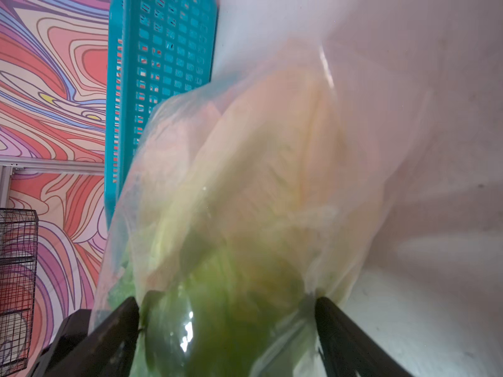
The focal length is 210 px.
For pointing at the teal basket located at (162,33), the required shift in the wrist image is up.
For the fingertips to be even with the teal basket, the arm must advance 8.3 inches.
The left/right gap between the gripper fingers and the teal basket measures 2.8 inches to the left.
